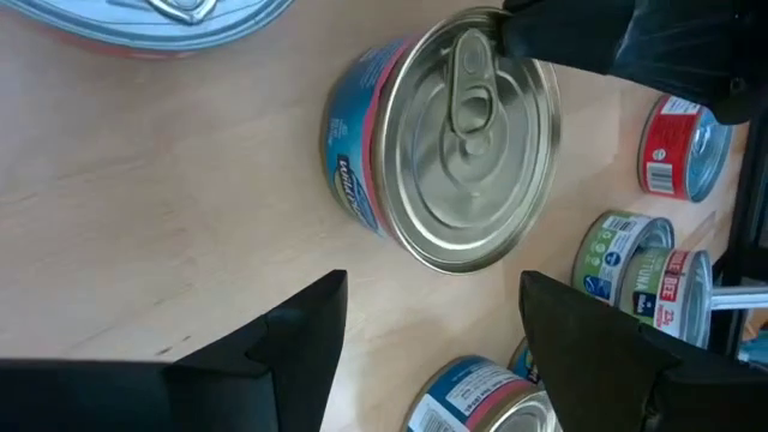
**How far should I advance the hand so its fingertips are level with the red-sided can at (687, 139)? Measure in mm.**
approx. 173 millimetres

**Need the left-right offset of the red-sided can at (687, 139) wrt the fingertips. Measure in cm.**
right 19.6 centimetres

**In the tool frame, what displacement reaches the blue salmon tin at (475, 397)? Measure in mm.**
right 31 millimetres, then down 86 millimetres, then forward 47 millimetres

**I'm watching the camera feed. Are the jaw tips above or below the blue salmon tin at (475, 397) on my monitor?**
above

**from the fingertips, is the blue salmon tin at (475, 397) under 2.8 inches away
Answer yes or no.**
no

